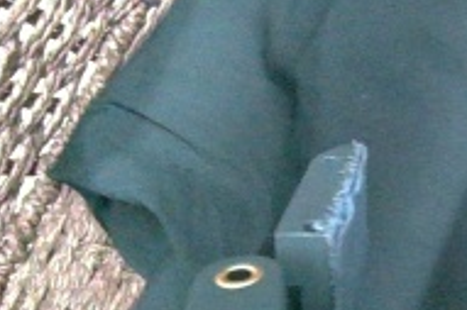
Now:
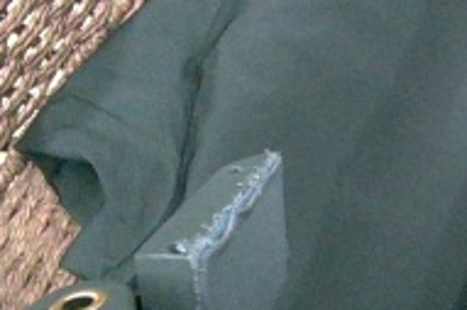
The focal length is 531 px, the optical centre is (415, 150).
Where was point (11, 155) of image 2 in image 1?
[40, 180]
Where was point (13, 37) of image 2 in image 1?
[24, 32]
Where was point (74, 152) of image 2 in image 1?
[128, 192]
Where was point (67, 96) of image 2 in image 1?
[109, 102]
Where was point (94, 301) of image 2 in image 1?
on the gripper
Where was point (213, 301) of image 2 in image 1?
on the gripper
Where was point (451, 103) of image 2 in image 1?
out of view
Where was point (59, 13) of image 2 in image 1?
out of view
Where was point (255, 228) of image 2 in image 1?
on the gripper
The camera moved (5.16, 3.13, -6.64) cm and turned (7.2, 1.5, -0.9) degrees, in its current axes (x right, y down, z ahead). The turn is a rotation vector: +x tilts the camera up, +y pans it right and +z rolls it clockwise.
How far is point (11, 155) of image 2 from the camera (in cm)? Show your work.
In image 1: (40, 180)
Lens distortion: too large to triangulate
Estimated depth ≈ 25.8 cm
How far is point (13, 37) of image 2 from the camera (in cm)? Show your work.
In image 1: (24, 32)
Lens distortion: too large to triangulate
Estimated depth ≈ 24.0 cm
